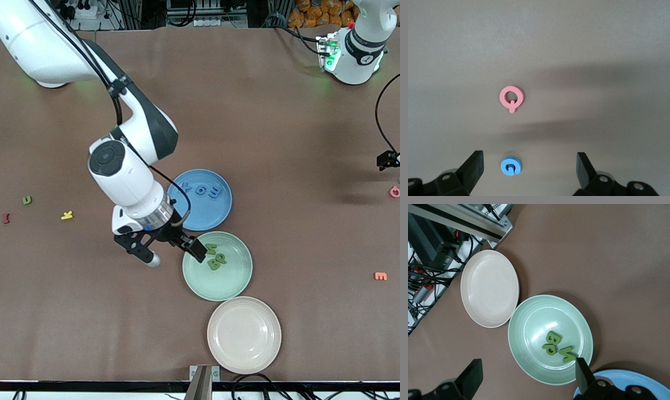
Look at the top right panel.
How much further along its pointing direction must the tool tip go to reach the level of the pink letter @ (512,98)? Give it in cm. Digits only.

6.8

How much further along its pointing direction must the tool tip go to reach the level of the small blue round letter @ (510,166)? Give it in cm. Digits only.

8.3

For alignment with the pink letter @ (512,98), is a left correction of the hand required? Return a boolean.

true

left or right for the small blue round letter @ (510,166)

left

